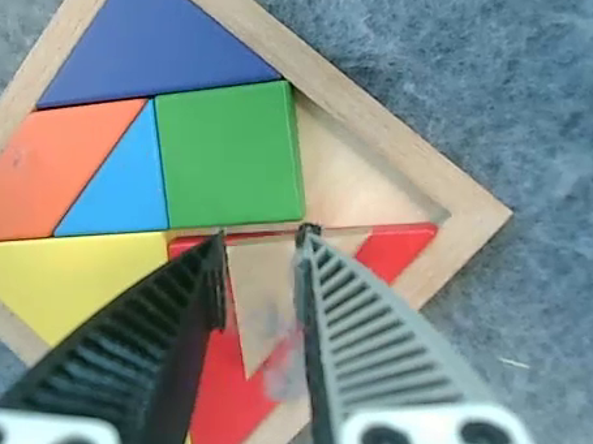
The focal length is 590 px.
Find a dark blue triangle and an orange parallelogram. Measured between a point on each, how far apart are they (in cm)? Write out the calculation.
Dark blue triangle: pixel (150, 34), depth ≈ 15.1 cm
Orange parallelogram: pixel (42, 169), depth ≈ 16.2 cm
Difference in the image plane ≈ 4.7 cm
Depth difference = 16.2 - 15.1 = 1.1 cm
Straight-line distance = √(difference in the image plane² + depth difference²) = √(4.7² + 1.1²) = 4.8 cm
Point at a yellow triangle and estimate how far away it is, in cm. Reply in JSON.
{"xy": [67, 274], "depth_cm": 16.4}
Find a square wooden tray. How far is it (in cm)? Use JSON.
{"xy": [361, 111], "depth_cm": 14.2}
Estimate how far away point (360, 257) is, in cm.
14.5
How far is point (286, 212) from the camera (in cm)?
14.7
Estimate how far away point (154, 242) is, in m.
0.157
